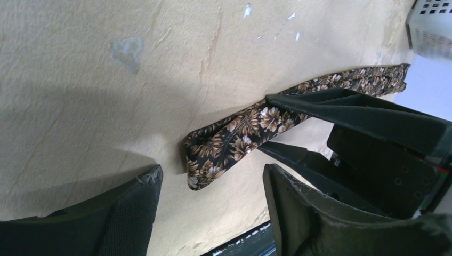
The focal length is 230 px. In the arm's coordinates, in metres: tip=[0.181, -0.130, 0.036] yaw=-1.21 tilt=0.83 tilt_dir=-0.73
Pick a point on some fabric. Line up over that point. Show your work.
Fabric: at (218, 144)
Going straight down, the gripper lands at: (205, 161)
Error right in the picture ≈ 0.015 m
Error up in the picture ≈ 0.005 m
Picture right, in the arm's axes = (cos(yaw), sin(yaw)) = (cos(-1.21), sin(-1.21)) = (0.353, -0.936)
Picture up, in the arm's axes = (-sin(yaw), cos(yaw)) = (0.936, 0.353)
Move = error right × picture right + error up × picture up = 0.015 × (0.353, -0.936) + 0.005 × (0.936, 0.353) = (0.010, -0.012) m
New position = tip + move = (0.181, -0.130) + (0.010, -0.012) = (0.191, -0.142) m
Distance to move = √(0.010² + (-0.012)²) = 0.016 m
Lined up before moving (within 0.02 m)? 0.016 < 0.02, so yes
